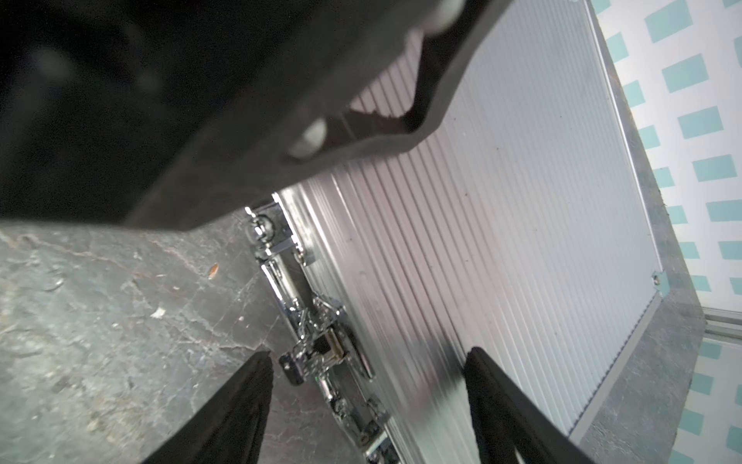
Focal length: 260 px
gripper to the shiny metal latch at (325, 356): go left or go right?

Left, that's it.

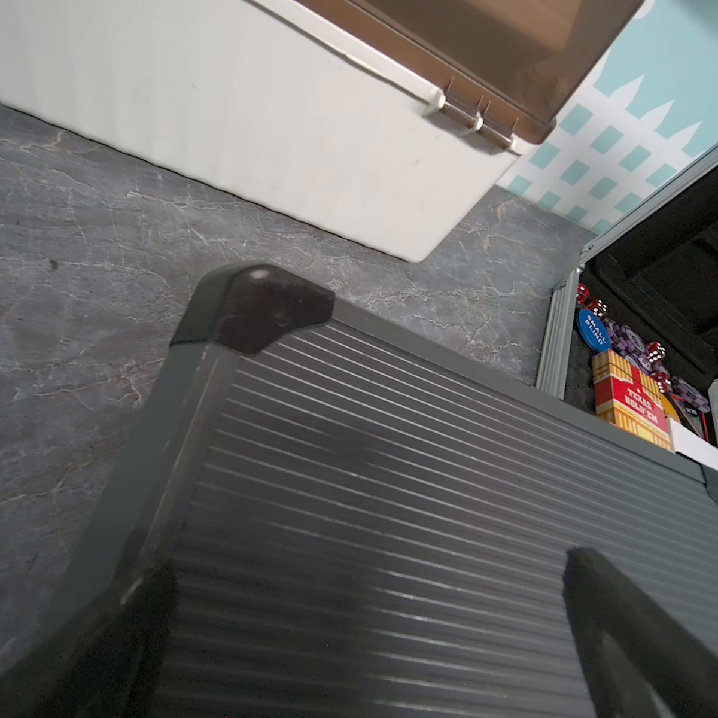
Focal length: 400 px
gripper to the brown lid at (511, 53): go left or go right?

Right, that's it.

